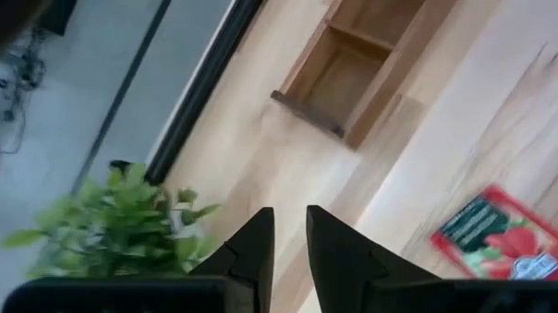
The approach-axis offset between the TCP and the red strawberry packet is 0.094 m.
The up/down move of the end effector in its own frame that lines it up with the red strawberry packet is 0.071 m down.
With the gripper as reference, the red strawberry packet sits to the right.
